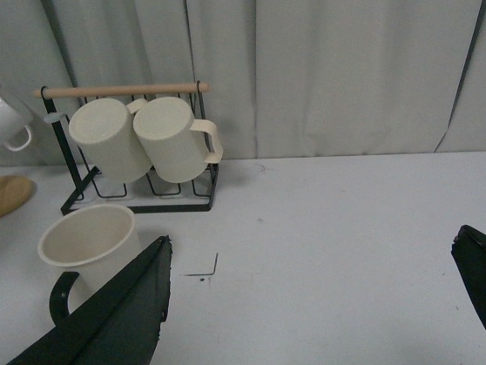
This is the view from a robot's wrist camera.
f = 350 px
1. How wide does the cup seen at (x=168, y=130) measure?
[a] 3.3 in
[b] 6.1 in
a
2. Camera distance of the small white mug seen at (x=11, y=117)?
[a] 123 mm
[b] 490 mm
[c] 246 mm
b
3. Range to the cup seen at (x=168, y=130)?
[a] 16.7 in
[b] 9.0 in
a
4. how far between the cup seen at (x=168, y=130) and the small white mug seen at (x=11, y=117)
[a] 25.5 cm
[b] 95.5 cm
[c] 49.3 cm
a
